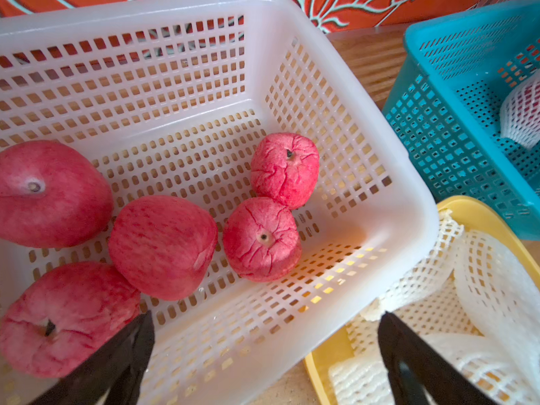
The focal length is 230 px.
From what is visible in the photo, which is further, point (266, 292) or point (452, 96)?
point (452, 96)

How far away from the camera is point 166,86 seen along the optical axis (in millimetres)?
226

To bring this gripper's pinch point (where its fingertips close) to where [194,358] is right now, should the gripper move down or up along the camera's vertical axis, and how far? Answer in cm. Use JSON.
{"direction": "down", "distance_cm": 4.9}

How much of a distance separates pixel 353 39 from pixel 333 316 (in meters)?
0.432

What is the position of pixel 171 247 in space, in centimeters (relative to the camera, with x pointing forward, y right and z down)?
(15.4, -6.7, 2.9)

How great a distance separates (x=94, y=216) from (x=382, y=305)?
0.795 ft

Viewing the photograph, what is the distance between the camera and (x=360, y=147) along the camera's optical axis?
205 millimetres

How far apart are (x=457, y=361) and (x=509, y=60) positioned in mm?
495

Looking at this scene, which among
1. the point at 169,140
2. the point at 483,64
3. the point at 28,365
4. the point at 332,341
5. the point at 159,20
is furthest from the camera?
the point at 483,64

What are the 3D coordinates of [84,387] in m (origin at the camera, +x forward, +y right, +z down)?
(0.062, -0.050, 0.047)

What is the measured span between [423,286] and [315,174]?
136mm

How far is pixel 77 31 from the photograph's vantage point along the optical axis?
0.163m

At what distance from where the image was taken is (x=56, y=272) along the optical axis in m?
0.143

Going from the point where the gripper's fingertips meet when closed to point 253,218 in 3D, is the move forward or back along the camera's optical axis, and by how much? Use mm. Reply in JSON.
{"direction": "forward", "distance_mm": 83}

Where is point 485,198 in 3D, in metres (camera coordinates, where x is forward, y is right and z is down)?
(0.244, 0.228, -0.004)

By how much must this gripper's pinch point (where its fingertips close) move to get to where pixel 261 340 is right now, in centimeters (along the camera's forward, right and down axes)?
(4.1, -0.4, 2.9)

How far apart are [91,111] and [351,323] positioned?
314 millimetres

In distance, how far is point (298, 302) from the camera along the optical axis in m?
0.156

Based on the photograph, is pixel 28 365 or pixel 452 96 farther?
pixel 452 96

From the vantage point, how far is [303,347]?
0.124 meters

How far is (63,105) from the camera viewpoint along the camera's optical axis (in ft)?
0.633

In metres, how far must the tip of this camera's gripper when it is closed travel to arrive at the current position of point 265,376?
0.040

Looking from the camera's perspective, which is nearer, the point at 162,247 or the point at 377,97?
the point at 162,247

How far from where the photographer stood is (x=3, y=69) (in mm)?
157

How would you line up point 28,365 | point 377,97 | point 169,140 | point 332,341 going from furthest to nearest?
point 377,97 > point 169,140 > point 332,341 > point 28,365

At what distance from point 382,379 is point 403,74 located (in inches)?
11.54

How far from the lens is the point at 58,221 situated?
15.2 cm
